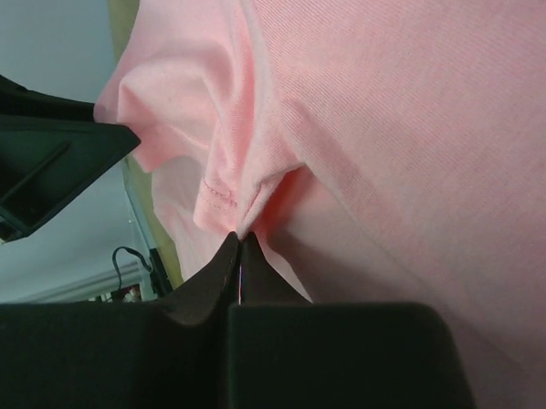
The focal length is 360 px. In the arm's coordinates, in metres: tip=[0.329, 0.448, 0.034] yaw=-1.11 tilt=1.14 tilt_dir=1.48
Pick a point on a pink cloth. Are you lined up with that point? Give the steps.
Pink cloth: at (350, 116)
Spot straight below the gripper: (256, 235)
Error right in the picture ≈ 0.053 m
Error up in the picture ≈ 0.058 m
Picture right, in the arm's axes = (cos(yaw), sin(yaw)) = (cos(-1.11), sin(-1.11)) = (0.445, -0.896)
Picture up, in the arm's axes = (-sin(yaw), cos(yaw)) = (0.896, 0.445)
Move = error right × picture right + error up × picture up = 0.053 × (0.445, -0.896) + 0.058 × (0.896, 0.445) = (0.076, -0.022) m
Goal = tip + move = (0.329, 0.448) + (0.076, -0.022) = (0.405, 0.426) m
Distance to move = √(0.076² + (-0.022)²) = 0.079 m
Lined up (within 0.02 m)? 0.079 ≥ 0.02, so no
